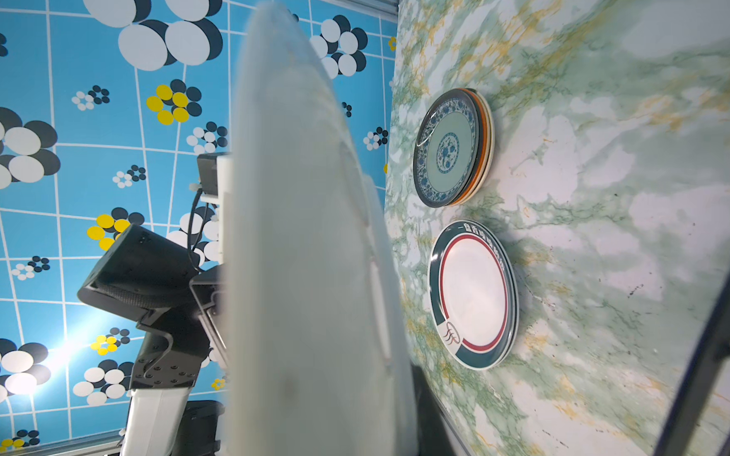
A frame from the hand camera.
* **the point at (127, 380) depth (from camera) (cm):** 69.2
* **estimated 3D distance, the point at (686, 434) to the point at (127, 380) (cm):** 95.0
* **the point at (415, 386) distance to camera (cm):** 7.4
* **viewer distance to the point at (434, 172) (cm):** 40.2
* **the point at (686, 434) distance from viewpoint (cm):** 17.0
